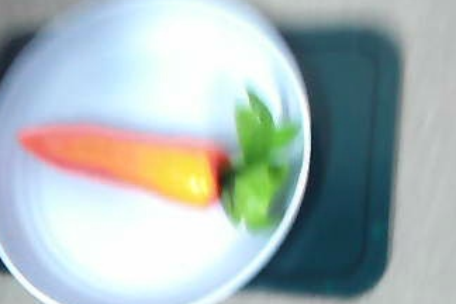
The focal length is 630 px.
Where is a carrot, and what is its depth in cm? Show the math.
Location: (182, 169)
Endpoints: (116, 181), (128, 131)
Size in the image = √((128 - 116)² + (181 - 131)²) = 51 px
Physical size ≈ 2.8 cm
Distance from the camera = focal length · physical size / size in the image = 630 · 2.8 / 51 = 34.6 cm
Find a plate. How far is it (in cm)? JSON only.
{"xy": [156, 57], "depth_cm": 38.9}
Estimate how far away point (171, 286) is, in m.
0.360
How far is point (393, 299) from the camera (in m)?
0.349
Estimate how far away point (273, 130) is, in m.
0.323
